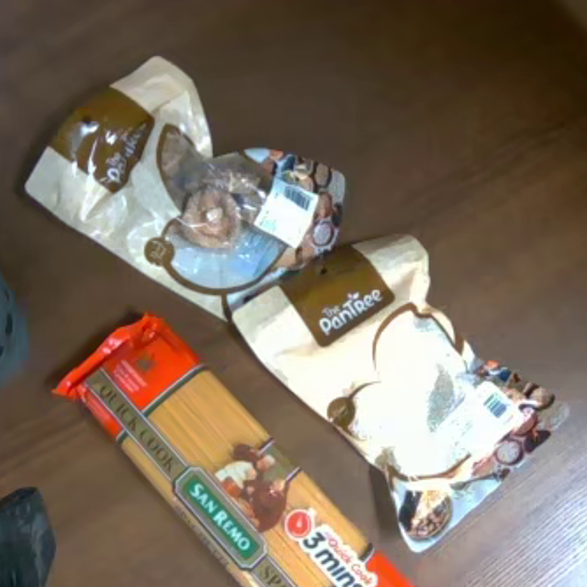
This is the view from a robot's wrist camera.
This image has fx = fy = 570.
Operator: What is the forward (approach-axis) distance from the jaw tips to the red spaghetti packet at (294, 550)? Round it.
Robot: 8 inches.
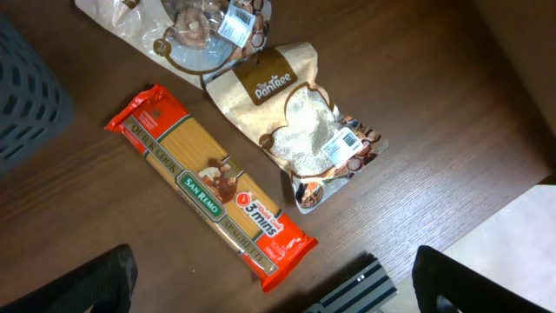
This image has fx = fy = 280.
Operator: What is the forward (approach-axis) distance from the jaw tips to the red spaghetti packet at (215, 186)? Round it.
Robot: 10 inches.
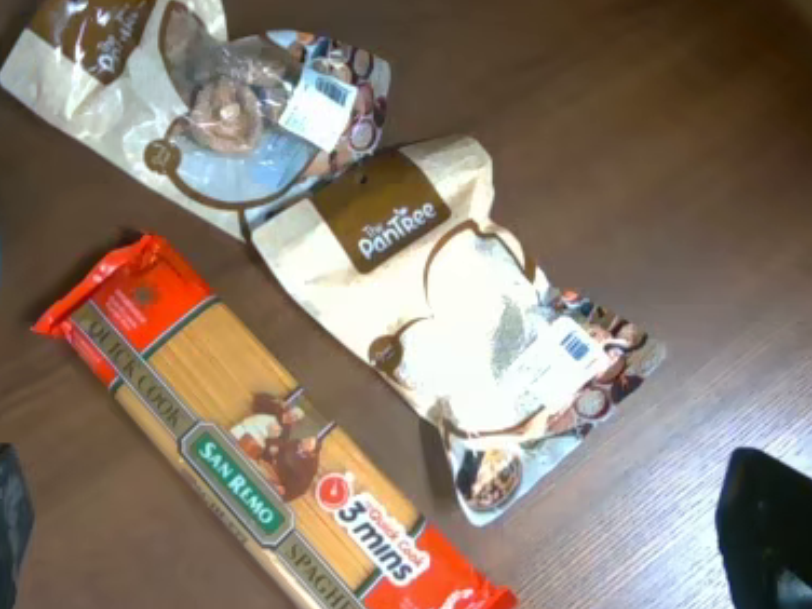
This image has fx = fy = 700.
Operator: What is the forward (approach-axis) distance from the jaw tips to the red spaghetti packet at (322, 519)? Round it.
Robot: 9 inches.
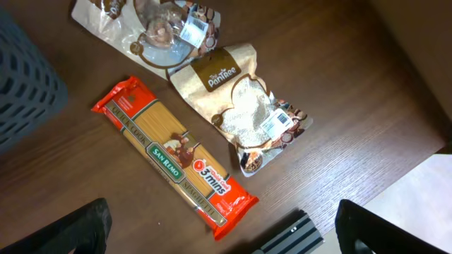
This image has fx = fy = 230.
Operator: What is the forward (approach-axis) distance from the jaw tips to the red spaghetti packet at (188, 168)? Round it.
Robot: 10 inches.
